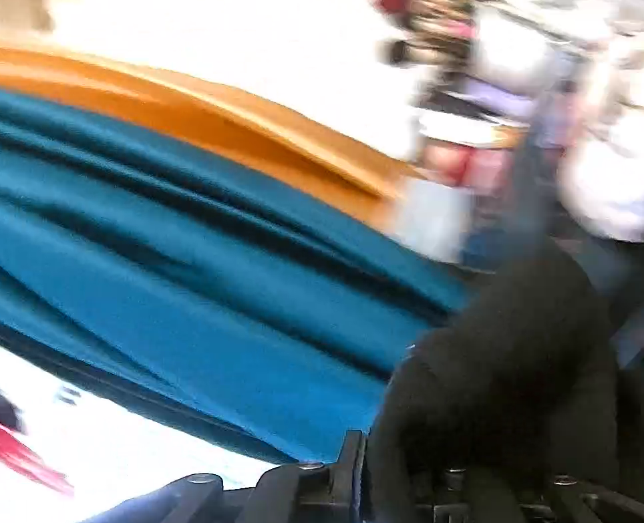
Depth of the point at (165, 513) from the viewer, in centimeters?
7.4 centimeters

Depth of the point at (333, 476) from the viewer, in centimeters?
9.9 centimeters

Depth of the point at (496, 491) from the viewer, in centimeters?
8.0 centimeters

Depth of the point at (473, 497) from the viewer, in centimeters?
8.0 centimeters

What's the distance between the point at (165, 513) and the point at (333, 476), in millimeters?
39 millimeters

